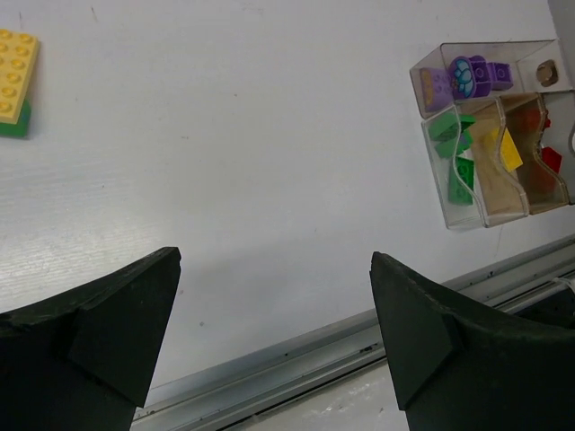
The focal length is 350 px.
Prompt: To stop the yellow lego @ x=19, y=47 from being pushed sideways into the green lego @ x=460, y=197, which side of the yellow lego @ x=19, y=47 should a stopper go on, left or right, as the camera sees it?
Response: right

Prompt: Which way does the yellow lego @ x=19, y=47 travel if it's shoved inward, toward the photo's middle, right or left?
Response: right

